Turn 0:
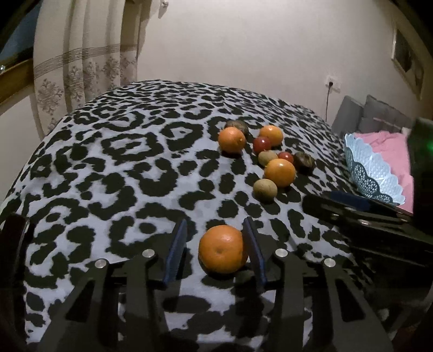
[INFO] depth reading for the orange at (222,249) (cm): 10.8
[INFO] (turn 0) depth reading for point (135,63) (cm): 89.7
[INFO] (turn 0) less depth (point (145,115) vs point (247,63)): point (145,115)
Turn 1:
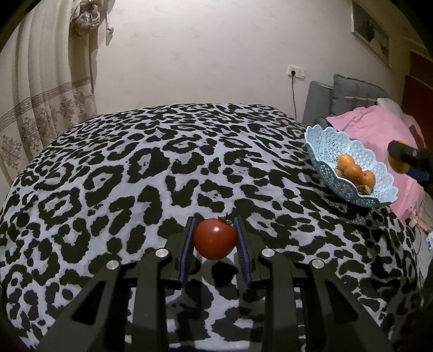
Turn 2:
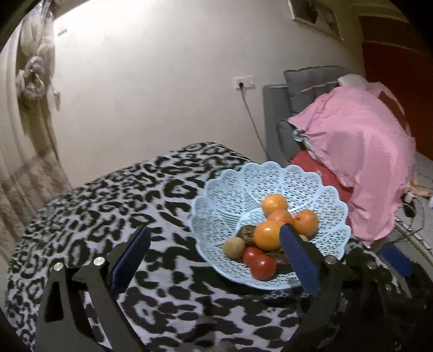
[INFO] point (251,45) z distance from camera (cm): 99.2
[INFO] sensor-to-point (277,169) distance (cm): 28.1
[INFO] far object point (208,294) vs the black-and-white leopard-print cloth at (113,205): black-and-white leopard-print cloth at (113,205)
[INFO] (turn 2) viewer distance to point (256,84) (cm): 116.7
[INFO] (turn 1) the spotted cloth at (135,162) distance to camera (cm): 23.9
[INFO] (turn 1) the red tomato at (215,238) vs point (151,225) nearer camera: red tomato at (215,238)
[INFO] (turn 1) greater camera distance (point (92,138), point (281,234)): point (92,138)
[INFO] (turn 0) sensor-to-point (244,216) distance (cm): 17.1
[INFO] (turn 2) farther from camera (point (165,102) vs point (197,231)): point (165,102)
